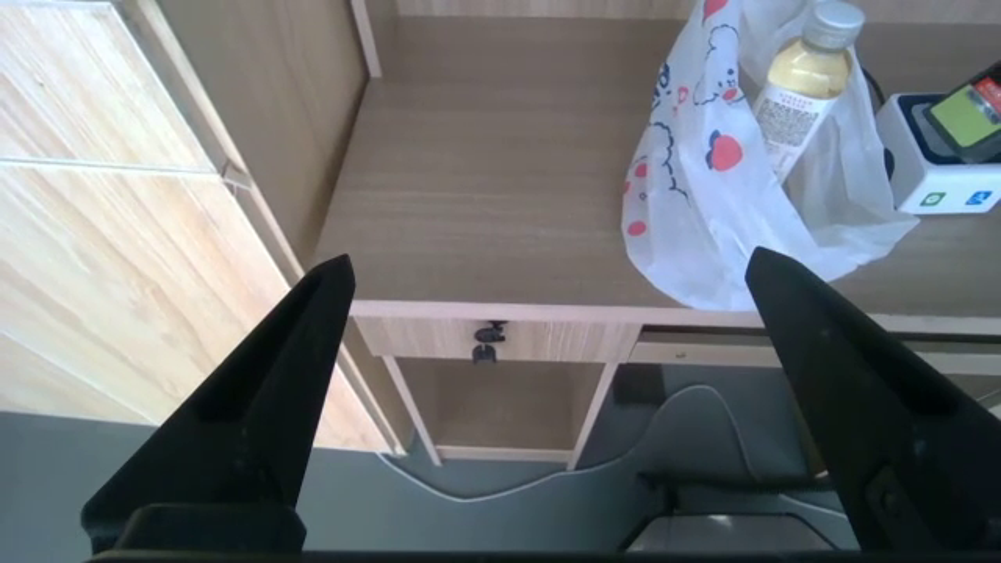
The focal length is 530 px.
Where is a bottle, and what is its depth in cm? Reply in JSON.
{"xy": [810, 64], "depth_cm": 42.3}
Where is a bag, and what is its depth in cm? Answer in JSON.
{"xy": [710, 208], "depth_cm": 39.9}
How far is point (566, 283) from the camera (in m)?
0.476
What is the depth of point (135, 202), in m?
0.441
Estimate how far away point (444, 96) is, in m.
0.627
